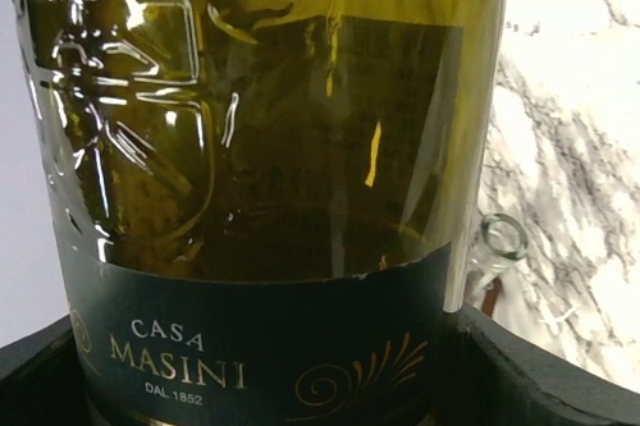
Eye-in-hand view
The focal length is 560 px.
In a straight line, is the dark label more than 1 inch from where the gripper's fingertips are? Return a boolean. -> true
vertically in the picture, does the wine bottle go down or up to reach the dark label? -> down
